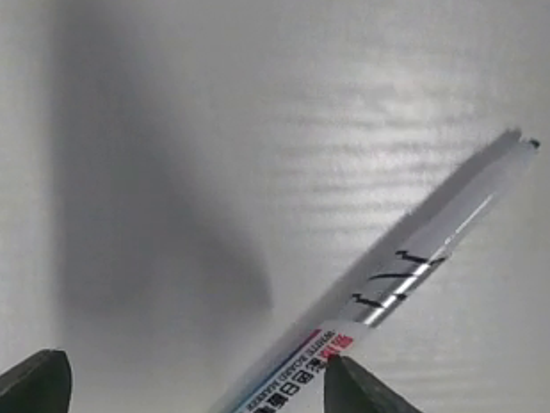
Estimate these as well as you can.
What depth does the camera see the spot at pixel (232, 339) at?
16.9 centimeters

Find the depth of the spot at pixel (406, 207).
16.8 centimeters

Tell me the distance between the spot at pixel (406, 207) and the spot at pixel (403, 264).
1.5 centimeters

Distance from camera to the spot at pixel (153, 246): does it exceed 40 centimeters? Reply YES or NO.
NO

